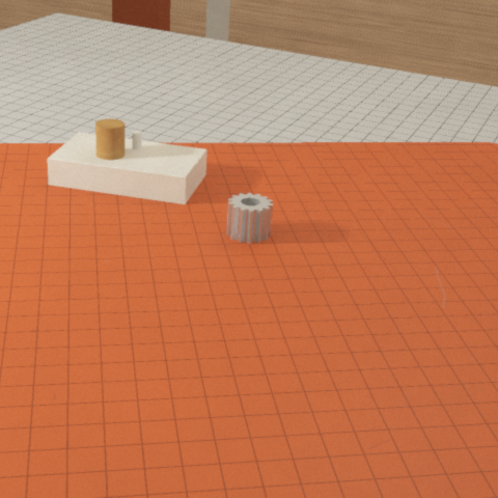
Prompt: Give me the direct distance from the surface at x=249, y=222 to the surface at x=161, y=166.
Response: 0.09 meters

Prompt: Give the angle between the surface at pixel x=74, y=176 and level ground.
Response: 90°

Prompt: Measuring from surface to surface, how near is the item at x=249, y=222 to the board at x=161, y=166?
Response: 0.04 meters

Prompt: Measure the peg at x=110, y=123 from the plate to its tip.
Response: 0.02 meters

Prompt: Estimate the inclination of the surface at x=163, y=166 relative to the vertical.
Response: 90°

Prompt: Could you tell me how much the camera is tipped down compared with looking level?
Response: 27°

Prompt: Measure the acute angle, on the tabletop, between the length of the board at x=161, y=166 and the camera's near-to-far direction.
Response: 80°

